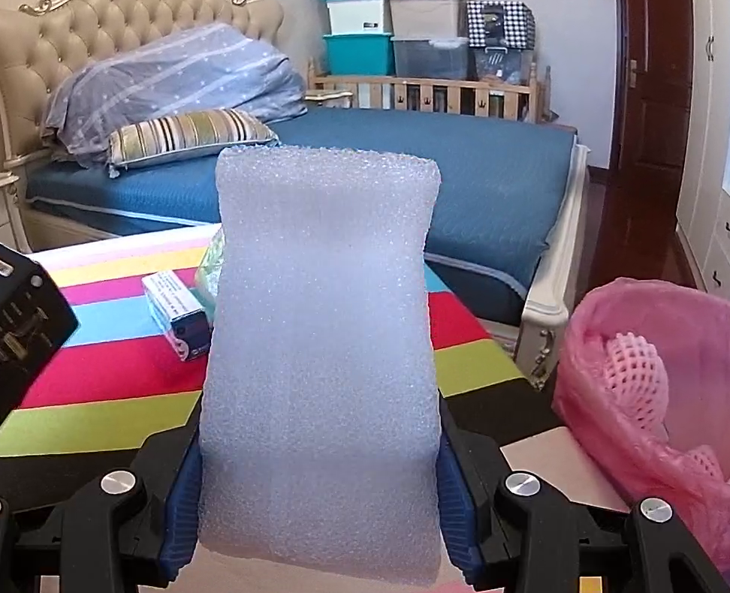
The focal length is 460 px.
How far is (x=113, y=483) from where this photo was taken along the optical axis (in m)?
0.070

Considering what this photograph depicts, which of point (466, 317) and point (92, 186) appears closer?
point (466, 317)

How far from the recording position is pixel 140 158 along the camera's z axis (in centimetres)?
124.9

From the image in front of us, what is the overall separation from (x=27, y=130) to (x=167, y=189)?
1054 mm

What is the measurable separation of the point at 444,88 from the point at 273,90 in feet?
4.770

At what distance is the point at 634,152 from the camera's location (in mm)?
3056

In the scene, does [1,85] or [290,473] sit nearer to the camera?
[290,473]

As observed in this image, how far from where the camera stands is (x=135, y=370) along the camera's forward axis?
0.272 m

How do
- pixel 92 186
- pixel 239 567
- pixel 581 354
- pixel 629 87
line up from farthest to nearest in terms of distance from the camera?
pixel 629 87, pixel 92 186, pixel 581 354, pixel 239 567

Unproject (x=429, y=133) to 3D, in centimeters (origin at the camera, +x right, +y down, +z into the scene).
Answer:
(24.7, -60.4, 164.5)

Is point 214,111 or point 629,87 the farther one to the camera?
point 629,87

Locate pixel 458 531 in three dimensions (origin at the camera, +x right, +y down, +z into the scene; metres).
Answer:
(0.018, 0.043, 0.077)

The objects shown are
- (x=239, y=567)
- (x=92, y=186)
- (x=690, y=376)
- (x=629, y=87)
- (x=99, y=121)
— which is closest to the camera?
(x=239, y=567)

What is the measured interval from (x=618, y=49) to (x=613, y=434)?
3.877m

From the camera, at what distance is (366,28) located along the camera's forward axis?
9.978 feet

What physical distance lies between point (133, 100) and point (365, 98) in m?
2.135

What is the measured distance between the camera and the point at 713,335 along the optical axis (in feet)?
1.009

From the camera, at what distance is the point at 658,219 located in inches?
104.92

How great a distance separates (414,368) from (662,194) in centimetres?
386.2

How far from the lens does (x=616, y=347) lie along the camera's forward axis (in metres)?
0.283

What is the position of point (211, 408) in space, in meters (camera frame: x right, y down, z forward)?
(-0.033, 0.025, 0.095)

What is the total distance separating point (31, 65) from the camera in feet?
4.633

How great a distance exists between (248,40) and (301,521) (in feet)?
7.665
